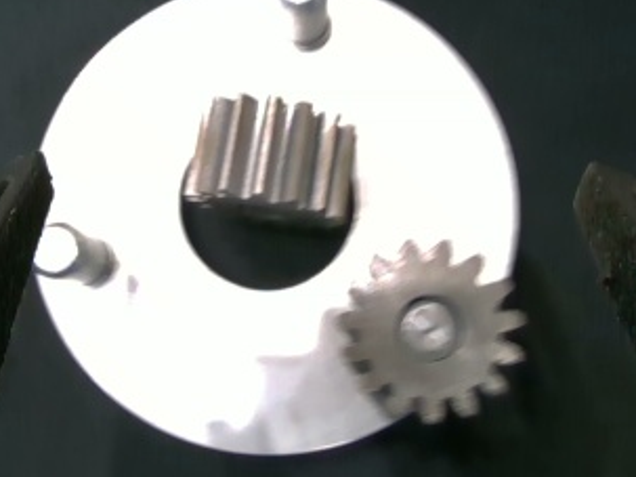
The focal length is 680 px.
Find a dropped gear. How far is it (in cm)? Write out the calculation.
Pixel: (273, 164)
Endpoints: (197, 143), (351, 176)
Apparent size = sqrt((351 - 197)^2 + (176 - 143)^2) = 157 px
Physical size ≈ 3.9 cm
Depth = focal length * physical size / apparent size = 680 * 3.9 / 157 = 16.9 cm
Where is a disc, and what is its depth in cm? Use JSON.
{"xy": [429, 95], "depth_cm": 19.3}
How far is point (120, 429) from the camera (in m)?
0.191
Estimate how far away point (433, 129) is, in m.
0.191
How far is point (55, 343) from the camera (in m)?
0.197
